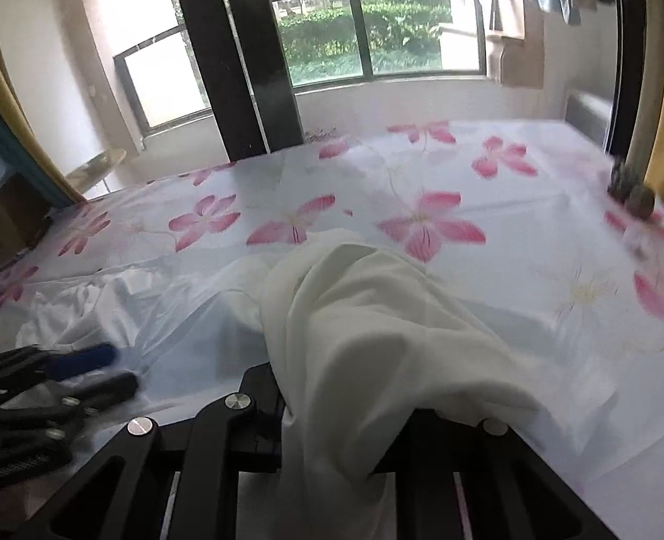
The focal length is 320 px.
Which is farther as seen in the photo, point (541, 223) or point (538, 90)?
point (538, 90)

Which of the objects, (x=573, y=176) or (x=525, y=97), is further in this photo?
(x=525, y=97)

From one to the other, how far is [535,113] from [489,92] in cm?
35.0

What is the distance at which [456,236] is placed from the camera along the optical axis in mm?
251

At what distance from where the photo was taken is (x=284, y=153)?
437mm

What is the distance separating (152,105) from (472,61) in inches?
80.32

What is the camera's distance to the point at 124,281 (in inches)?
11.13

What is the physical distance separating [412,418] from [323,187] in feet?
1.00

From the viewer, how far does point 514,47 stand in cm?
125.2

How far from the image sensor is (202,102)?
5.445 ft

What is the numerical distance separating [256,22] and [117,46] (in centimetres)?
180.7

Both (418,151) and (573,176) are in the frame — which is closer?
(573,176)

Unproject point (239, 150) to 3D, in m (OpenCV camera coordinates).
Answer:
(-0.153, -0.200, 0.495)

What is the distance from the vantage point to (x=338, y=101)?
1589mm

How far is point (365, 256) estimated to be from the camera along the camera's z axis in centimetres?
11.5

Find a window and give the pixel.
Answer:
(370, 35)

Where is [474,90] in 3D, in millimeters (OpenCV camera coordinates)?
(839, -1026, 1516)

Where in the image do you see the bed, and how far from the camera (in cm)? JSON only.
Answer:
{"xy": [578, 238], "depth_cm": 21.7}

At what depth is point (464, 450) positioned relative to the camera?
0.227 feet
